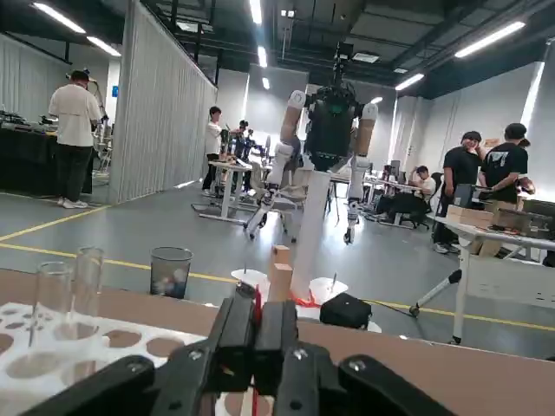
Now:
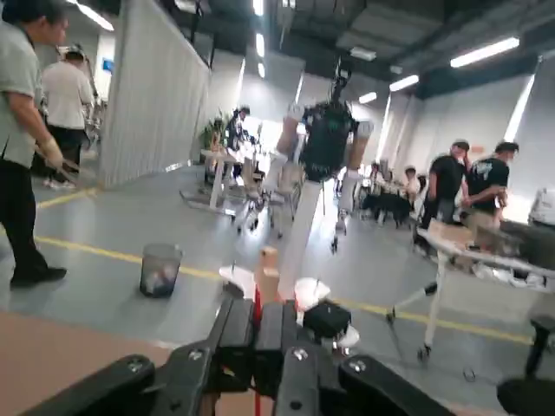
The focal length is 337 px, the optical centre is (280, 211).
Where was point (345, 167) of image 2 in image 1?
[353, 154]
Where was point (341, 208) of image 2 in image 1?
[352, 200]
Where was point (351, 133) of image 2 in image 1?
[356, 117]
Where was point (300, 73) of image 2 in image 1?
[305, 85]
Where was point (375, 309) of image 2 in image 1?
[398, 305]
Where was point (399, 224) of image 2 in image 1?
[416, 224]
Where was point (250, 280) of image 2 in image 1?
[263, 281]
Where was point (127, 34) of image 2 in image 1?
[131, 52]
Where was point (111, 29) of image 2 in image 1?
[118, 54]
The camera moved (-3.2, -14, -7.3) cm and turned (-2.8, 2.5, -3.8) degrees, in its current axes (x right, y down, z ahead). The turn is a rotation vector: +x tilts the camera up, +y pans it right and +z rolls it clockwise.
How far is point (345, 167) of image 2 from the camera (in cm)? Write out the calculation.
In image 1: (353, 154)
Lens distortion: small
With the camera's turn undone = (353, 154) rotated by (2.8, -2.5, 3.8) degrees = (342, 142)
Shift in y = 142 − 167 = -25 px
Pixels from centre = 142 − 211 = -69 px
Depth = (focal length × move down − pixels from centre × move ahead) / shift = (337 × (-14) − (-69) × (-7.3)) / (-25) = (-4718 − 503.7) / (-25) = -5221.7 / (-25) = 208.9 cm
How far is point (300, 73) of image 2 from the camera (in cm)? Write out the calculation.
In image 1: (305, 85)
Lens distortion: small
With the camera's turn undone = (305, 85) rotated by (2.8, -2.5, 3.8) degrees = (300, 68)
Shift in y = 68 − 73 = -5 px, too small to triangulate
Estimated depth ≈ 689.3 cm
